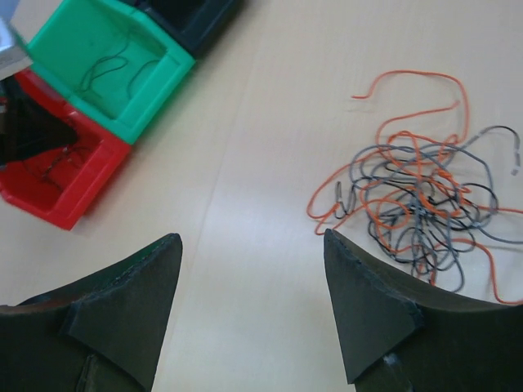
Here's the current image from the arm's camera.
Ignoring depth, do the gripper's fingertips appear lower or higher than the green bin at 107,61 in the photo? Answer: The gripper's fingertips are lower in the photo.
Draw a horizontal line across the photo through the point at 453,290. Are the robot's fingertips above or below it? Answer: In the photo, the robot's fingertips are above the point at 453,290.
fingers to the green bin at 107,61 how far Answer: It's 17 inches.
